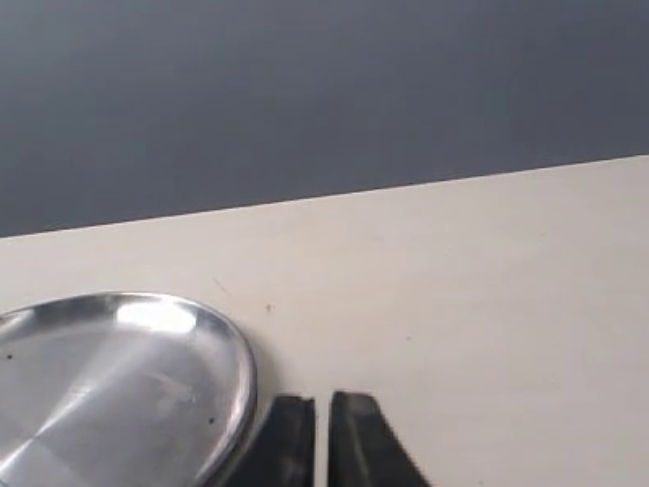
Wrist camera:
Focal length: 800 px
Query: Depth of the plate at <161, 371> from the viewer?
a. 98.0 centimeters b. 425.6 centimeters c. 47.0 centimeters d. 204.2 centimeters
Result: c
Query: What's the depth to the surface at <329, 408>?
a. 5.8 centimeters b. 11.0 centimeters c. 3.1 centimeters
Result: b
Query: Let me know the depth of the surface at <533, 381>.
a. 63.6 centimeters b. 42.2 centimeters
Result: b
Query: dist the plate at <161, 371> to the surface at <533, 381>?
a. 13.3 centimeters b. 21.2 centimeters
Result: b
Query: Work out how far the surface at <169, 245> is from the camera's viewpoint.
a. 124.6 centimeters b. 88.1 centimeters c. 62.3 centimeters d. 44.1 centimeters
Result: c
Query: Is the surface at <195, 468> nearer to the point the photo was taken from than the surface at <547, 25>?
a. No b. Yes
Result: b
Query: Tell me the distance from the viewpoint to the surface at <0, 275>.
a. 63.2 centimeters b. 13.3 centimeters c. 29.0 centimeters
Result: a
